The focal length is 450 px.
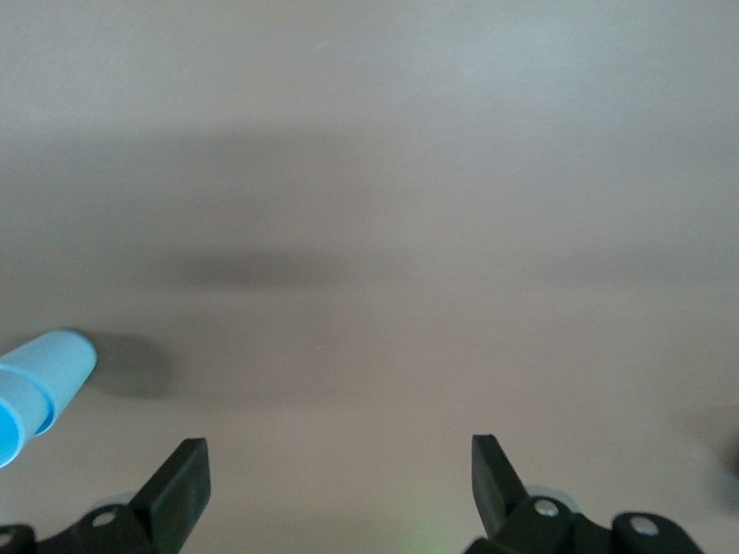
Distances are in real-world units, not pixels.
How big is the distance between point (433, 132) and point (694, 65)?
0.215m

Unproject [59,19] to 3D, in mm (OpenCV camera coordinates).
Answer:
(-248, -206, 351)

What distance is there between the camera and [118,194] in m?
0.403

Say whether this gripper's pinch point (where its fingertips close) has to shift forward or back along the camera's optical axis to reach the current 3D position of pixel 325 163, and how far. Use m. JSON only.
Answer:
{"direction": "forward", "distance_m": 0.227}

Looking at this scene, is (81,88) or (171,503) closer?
(171,503)

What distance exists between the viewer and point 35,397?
374mm

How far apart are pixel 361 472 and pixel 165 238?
0.338 meters

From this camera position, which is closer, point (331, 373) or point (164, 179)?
point (164, 179)

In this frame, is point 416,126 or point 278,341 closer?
point 416,126

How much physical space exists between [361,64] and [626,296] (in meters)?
0.327

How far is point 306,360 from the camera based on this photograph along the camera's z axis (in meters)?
0.466

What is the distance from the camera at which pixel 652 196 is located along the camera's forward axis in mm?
398

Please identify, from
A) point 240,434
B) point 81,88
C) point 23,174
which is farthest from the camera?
point 240,434

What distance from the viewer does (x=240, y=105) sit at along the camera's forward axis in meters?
0.374

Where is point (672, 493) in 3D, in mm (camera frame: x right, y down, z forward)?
(358, 256, 528)

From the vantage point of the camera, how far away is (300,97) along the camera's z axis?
370mm

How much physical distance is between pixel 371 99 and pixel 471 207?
0.128 m

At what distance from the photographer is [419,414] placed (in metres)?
0.489

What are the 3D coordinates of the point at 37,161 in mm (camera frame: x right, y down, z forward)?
(-297, -105, 393)

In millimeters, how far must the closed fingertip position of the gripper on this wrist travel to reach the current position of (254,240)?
289

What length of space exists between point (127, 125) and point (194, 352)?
0.226 metres

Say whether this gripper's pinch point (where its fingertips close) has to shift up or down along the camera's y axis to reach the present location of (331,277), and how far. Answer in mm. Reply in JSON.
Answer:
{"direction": "up", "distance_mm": 61}

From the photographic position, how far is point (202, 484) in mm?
144

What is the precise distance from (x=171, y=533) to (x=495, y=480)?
3.50 inches

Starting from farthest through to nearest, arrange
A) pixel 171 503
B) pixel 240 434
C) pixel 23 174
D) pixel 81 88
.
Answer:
pixel 240 434, pixel 23 174, pixel 81 88, pixel 171 503

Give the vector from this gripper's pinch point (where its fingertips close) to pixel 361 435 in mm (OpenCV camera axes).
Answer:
(-1, 117, 337)

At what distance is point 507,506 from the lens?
112 millimetres
